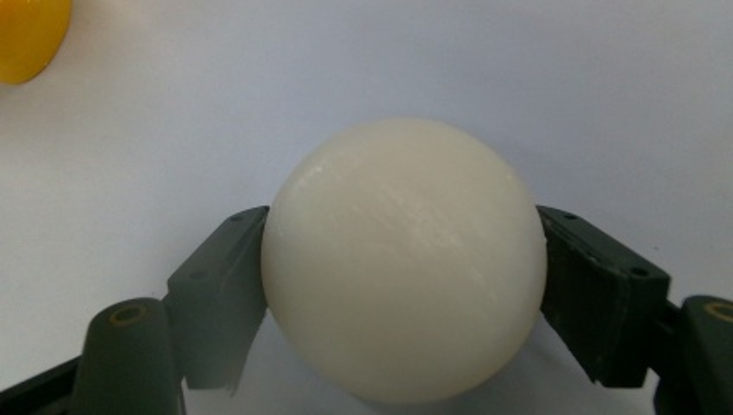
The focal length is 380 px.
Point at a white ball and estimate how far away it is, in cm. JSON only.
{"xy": [405, 255], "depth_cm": 7.3}
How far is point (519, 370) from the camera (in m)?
0.106
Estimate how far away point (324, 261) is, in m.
0.076
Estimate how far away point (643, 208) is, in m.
0.114
